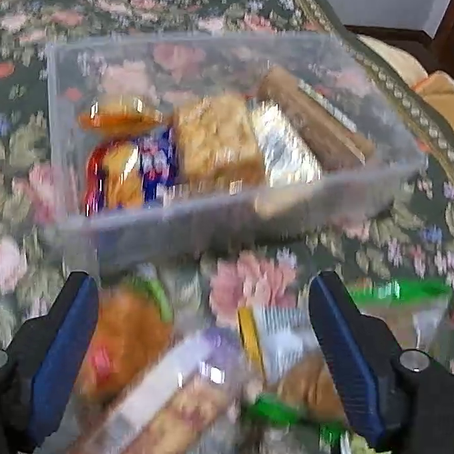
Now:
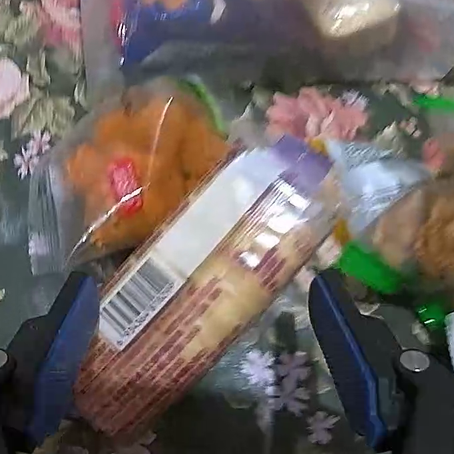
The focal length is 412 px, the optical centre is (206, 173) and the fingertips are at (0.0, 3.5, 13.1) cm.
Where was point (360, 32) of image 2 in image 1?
[289, 209]
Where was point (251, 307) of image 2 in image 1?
[185, 442]
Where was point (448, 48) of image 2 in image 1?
[378, 194]
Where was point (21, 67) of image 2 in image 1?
[19, 244]
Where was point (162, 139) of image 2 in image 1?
[125, 331]
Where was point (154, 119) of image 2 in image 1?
[120, 316]
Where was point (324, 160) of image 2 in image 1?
[239, 342]
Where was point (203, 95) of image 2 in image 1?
[155, 292]
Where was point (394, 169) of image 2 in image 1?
[301, 335]
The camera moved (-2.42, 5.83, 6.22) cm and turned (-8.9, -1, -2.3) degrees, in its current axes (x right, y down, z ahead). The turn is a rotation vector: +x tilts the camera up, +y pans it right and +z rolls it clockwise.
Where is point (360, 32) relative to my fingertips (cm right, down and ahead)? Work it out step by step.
Same point in image 1: (289, 209)
Lens distortion: too large to triangulate
Depth by eye: about 19.3 cm
Right of the camera: about 8.0 cm
Down from the camera: about -7.3 cm
Offset = (right, down, depth) - fingertips = (8.0, -7.3, 19.3) - (0.0, 3.5, 13.1) = (8.0, -10.8, 6.2) cm
Would closing now pinch that exact spot? no
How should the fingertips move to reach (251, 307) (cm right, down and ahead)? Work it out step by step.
Same point in image 1: (185, 442)
Lens distortion: too large to triangulate
Depth by eye: about 11.6 cm
Right of the camera = (x - centre x) * depth / focal length = (251 - 206) * 11.6 / 412 = 1.3 cm
Down from the camera = (y - centre y) * depth / focal length = (307 - 173) * 11.6 / 412 = 3.8 cm
Offset = (right, down, depth) - fingertips = (1.3, 3.8, 11.6) - (0.0, 3.5, 13.1) = (1.3, 0.3, -1.5) cm
Would closing now pinch that exact spot? yes
